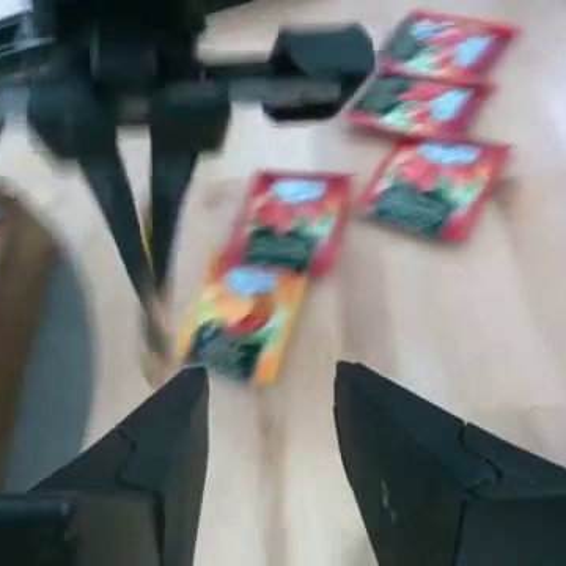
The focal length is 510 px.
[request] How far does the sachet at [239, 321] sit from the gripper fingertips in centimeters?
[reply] 18.1 cm.
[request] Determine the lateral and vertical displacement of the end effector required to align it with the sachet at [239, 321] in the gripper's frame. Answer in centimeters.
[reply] Right by 0.1 cm; down by 6.2 cm.
